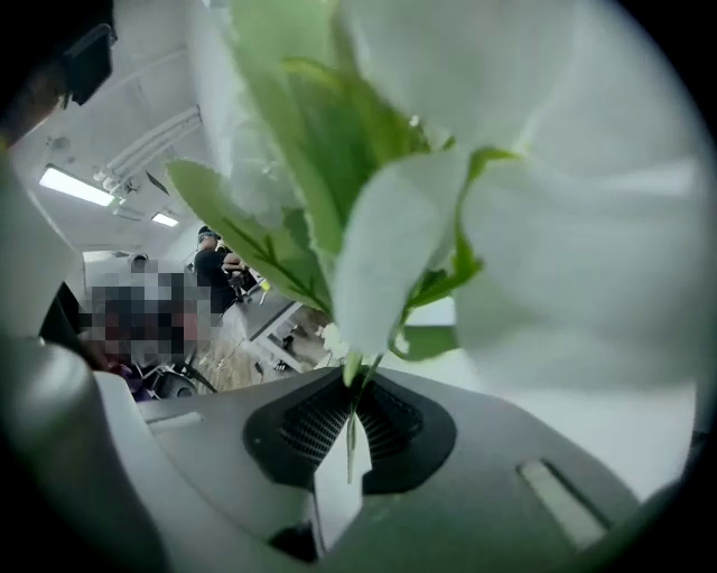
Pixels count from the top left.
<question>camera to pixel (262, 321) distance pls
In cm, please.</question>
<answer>100.6 cm.</answer>
